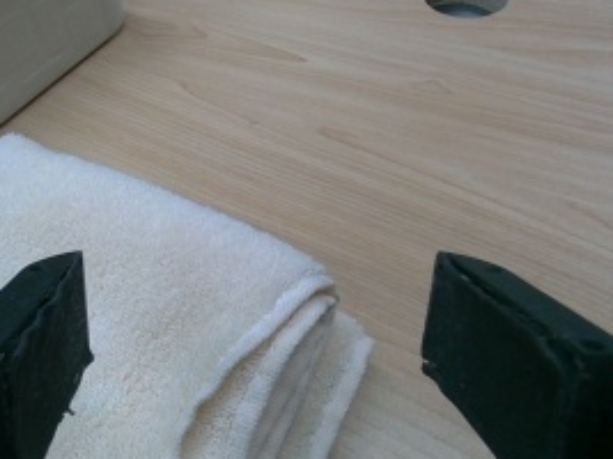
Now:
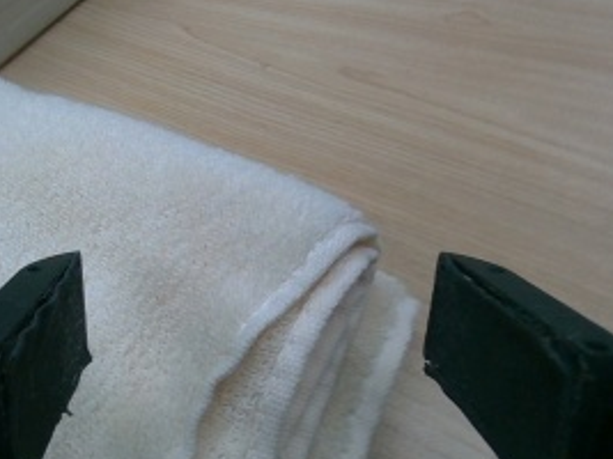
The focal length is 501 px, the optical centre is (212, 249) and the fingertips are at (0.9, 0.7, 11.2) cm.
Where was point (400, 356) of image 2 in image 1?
[355, 387]
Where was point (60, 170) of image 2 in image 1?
[73, 222]
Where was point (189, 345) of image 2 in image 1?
[177, 373]
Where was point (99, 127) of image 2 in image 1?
[107, 186]
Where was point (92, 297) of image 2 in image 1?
[97, 330]
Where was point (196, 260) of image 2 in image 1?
[185, 303]
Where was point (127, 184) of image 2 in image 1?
[129, 236]
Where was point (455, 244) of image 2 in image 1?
[410, 289]
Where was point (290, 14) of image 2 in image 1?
[277, 77]
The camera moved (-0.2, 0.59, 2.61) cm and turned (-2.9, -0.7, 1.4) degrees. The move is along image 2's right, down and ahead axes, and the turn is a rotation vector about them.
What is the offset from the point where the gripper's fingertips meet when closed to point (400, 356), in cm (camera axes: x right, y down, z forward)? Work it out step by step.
In image 1: (355, 387)
Lens distortion: small
Corrected for the turn = (355, 387) rotated by (2.9, 0.7, -1.4) degrees = (363, 357)
Disparity in x = 363 - 400 = -37 px
Pixels from centre = 363 - 212 = 151 px
Depth = (focal length × move right - pixels from centre × move ahead) / disparity = (501 × (-0.2) - 151 × 2.61) / (-37) = (-100.2 - 394.11) / (-37) = -494.31 / (-37) = 13.4 cm
Right of the camera = (x - centre x) × depth / focal length = (400 - 212) × 13.4 / 501 = 5.0 cm
Down from the camera = (y - centre y) × depth / focal length = (356 - 249) × 13.4 / 501 = 2.9 cm
Offset = (right, down, depth) - fingertips = (5.0, 2.9, 13.4) - (0.9, 0.7, 11.2) = (4.1, 2.2, 2.2) cm
Between the fingers? no
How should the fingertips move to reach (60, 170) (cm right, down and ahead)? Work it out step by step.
In image 1: (73, 222)
Lens distortion: small
Corrected for the turn = (73, 222) rotated by (2.9, 0.7, -1.4) degrees = (78, 200)
Disparity in y = 200 - 170 = 30 px
Pixels from centre = 200 - 249 = -49 px
Depth = (focal length × move down - pixels from centre × move ahead) / disparity = (501 × 0.59 - (-49) × 2.61) / 30 = (295.59 - (-127.89)) / 30 = 423.48 / 30 = 14.1 cm
Right of the camera = (x - centre x) × depth / focal length = (60 - 212) × 14.1 / 501 = -4.3 cm
Down from the camera = (y - centre y) × depth / focal length = (170 - 249) × 14.1 / 501 = -2.2 cm
Offset = (right, down, depth) - fingertips = (-4.3, -2.2, 14.1) - (0.9, 0.7, 11.2) = (-5.2, -2.9, 2.9) cm
Between the fingers? no
